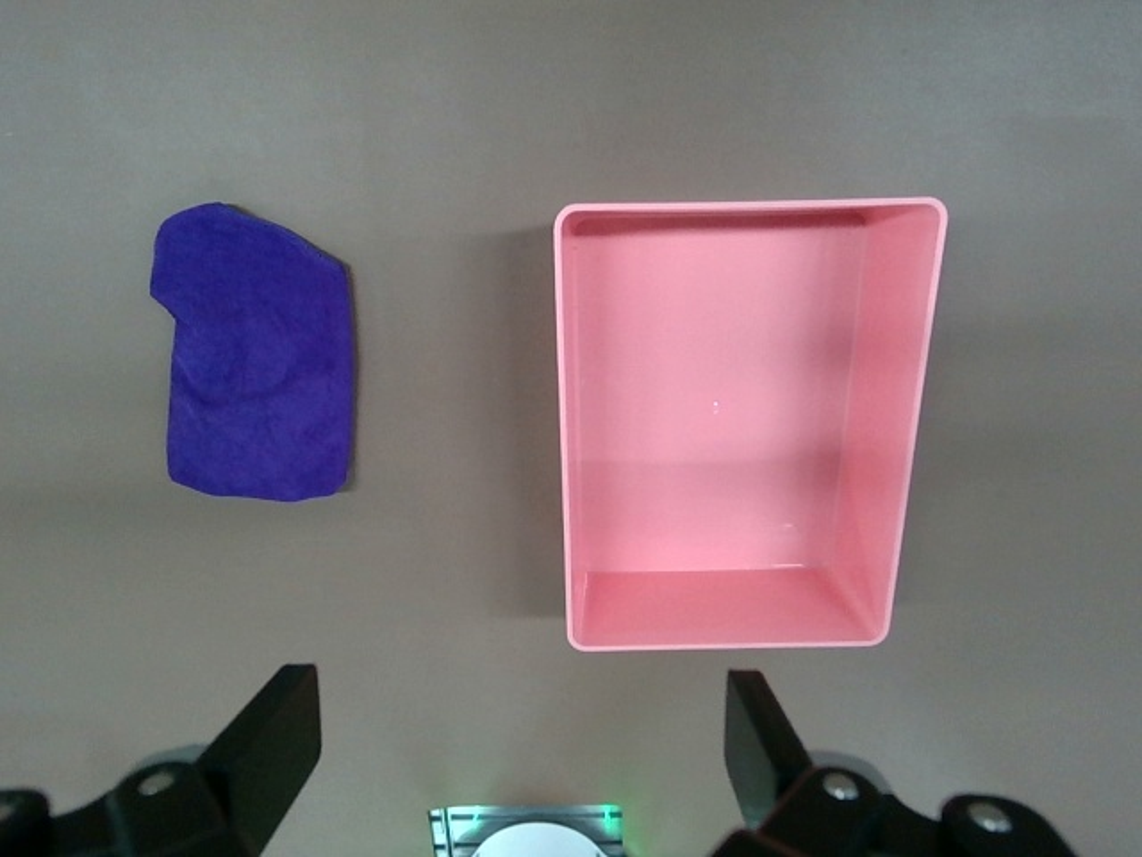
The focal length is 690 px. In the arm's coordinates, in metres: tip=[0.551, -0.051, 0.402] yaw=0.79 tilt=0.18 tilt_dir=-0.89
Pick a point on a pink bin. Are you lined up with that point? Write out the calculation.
Pink bin: at (743, 340)
Spot straight below the gripper: (562, 388)
Gap right in the picture ≈ 0.139 m
Gap up in the picture ≈ 0.014 m
Picture right, in the arm's axes = (cos(yaw), sin(yaw)) = (cos(0.79), sin(0.79)) = (0.704, 0.710)
Picture up, in the arm's axes = (-sin(yaw), cos(yaw)) = (-0.710, 0.704)
Move = gap right * picture right + gap up * picture up = 0.139 * (0.704, 0.710) + 0.014 * (-0.710, 0.704) = (0.088, 0.109) m
New position = tip + move = (0.551, -0.051) + (0.088, 0.109) = (0.639, 0.058) m
Length of the move = sqrt(0.088^2 + 0.109^2) = 0.140 m
Lined up (within 0.02 m)? 0.140 >= 0.02, so no
